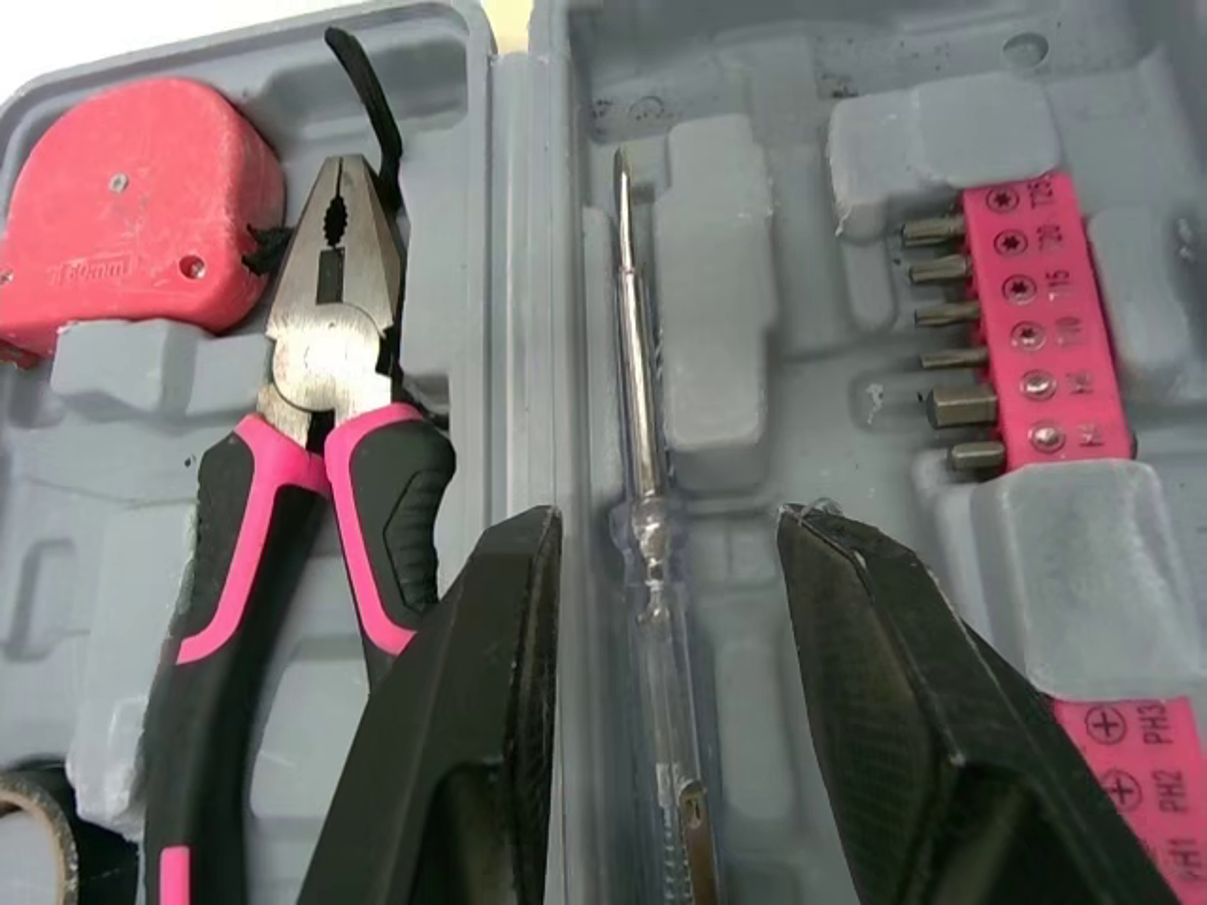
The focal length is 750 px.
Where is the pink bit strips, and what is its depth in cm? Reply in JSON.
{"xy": [1008, 321], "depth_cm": 10.7}
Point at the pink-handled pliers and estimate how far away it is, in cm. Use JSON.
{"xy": [321, 432], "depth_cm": 13.4}
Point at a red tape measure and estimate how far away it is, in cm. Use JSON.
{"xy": [132, 198], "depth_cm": 15.1}
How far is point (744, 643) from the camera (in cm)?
10.9
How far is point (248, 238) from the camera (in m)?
0.148
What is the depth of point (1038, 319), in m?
0.106
